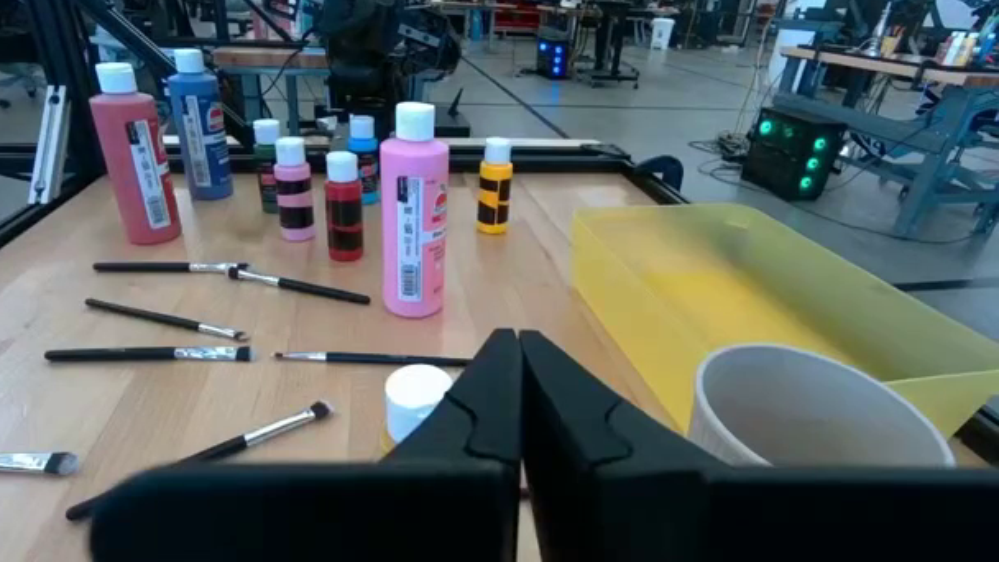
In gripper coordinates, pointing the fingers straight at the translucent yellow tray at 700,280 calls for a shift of 8.2 in to the right and 5.5 in down.
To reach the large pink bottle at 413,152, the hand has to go left.
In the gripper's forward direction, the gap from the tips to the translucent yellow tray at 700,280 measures 14.7 in.
